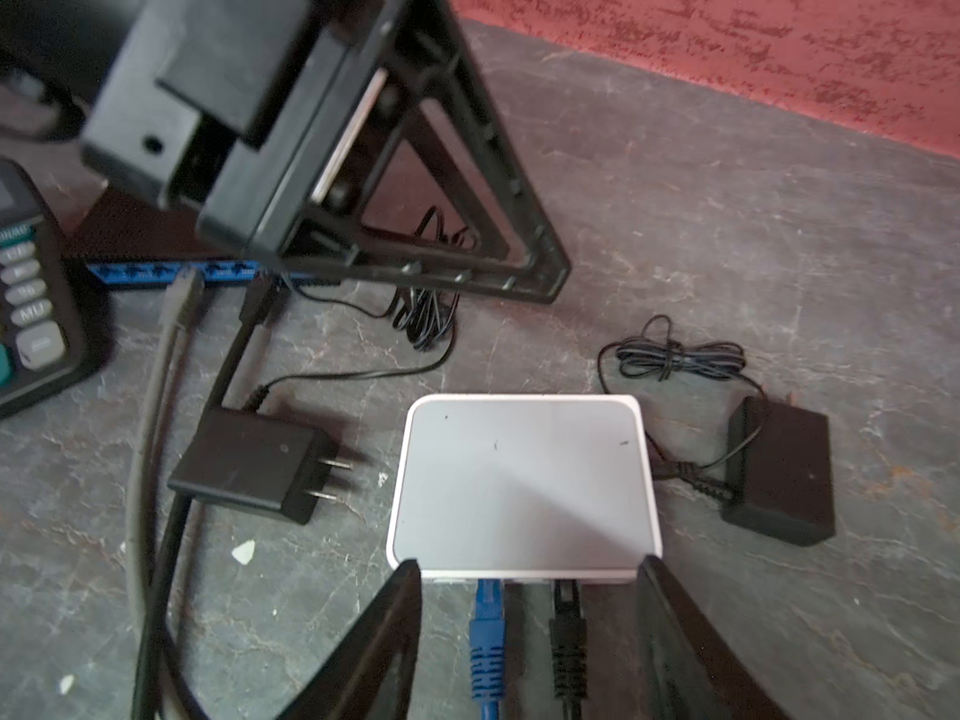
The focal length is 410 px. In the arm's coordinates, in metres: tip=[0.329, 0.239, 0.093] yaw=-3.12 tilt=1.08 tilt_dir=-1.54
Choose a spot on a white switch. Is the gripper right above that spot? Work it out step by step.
White switch: pixel (525, 486)
Where the gripper would land: (523, 611)
Gap right in the picture ≈ 0.001 m
Gap up in the picture ≈ 0.039 m
Picture right, in the arm's axes = (cos(yaw), sin(yaw)) = (cos(-3.12), sin(-3.12)) = (-1.000, -0.022)
Picture up, in the arm's axes = (-sin(yaw), cos(yaw)) = (0.022, -1.000)
Move = gap right * picture right + gap up * picture up = 0.001 * (-1.000, -0.022) + 0.039 * (0.022, -1.000) = (0.000, -0.039) m
Goal = tip + move = (0.329, 0.239) + (0.000, -0.039) = (0.329, 0.200) m
Length of the move = sqrt(0.000^2 + (-0.039)^2) = 0.039 m
Lined up (within 0.02 m)? 0.039 >= 0.02, so no
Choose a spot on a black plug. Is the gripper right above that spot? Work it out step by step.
Black plug: pixel (569, 617)
Where the gripper would land: (523, 611)
Gap right in the picture ≈ 0.016 m
Gap up in the picture ≈ -0.002 m
Picture right, in the arm's axes = (cos(yaw), sin(yaw)) = (cos(-3.12), sin(-3.12)) = (-1.000, -0.022)
Picture up, in the arm's axes = (-sin(yaw), cos(yaw)) = (0.022, -1.000)
Move = gap right * picture right + gap up * picture up = 0.016 * (-1.000, -0.022) + (-0.002) * (0.022, -1.000) = (-0.016, 0.002) m
Goal = tip + move = (0.329, 0.239) + (-0.016, 0.002) = (0.313, 0.241) m
Length of the move = sqrt((-0.016)^2 + 0.002^2) = 0.016 m
Lined up (within 0.02 m)? 0.016 < 0.02, so yes
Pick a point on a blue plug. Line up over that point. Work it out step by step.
Blue plug: pixel (488, 614)
Where the gripper would land: (523, 611)
Gap right in the picture ≈ -0.013 m
Gap up in the picture ≈ -0.002 m
Picture right, in the arm's axes = (cos(yaw), sin(yaw)) = (cos(-3.12), sin(-3.12)) = (-1.000, -0.022)
Picture up, in the arm's axes = (-sin(yaw), cos(yaw)) = (0.022, -1.000)
Move = gap right * picture right + gap up * picture up = -0.013 * (-1.000, -0.022) + (-0.002) * (0.022, -1.000) = (0.013, 0.002) m
Goal = tip + move = (0.329, 0.239) + (0.013, 0.002) = (0.342, 0.241) m
Length of the move = sqrt(0.013^2 + 0.002^2) = 0.013 m
Already lined up (within 0.02 m)? 0.013 < 0.02, so yes
